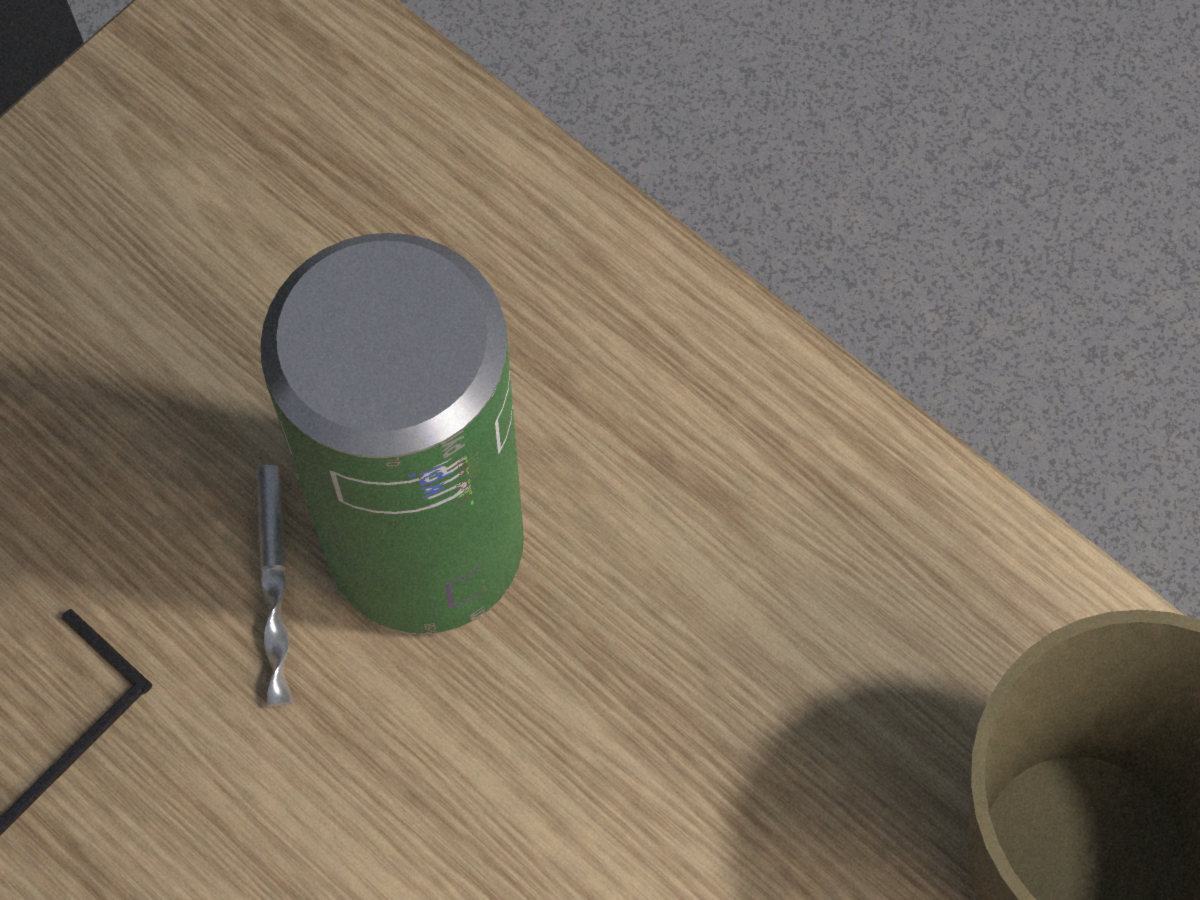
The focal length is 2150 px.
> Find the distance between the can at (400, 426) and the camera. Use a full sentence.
The camera's distance to the can at (400, 426) comes out to 45.1 centimeters.
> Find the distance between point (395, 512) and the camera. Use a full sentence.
The camera's distance to point (395, 512) comes out to 48.4 centimeters.
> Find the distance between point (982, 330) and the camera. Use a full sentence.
The camera's distance to point (982, 330) comes out to 142.5 centimeters.
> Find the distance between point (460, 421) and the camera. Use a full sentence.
The camera's distance to point (460, 421) comes out to 45.5 centimeters.
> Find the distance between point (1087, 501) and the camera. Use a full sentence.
The camera's distance to point (1087, 501) comes out to 138.0 centimeters.
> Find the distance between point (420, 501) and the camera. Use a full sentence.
The camera's distance to point (420, 501) comes out to 48.0 centimeters.
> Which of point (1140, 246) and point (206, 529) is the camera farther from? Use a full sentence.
Checking point (1140, 246) against point (206, 529), the farther from the camera turns out to be point (1140, 246).
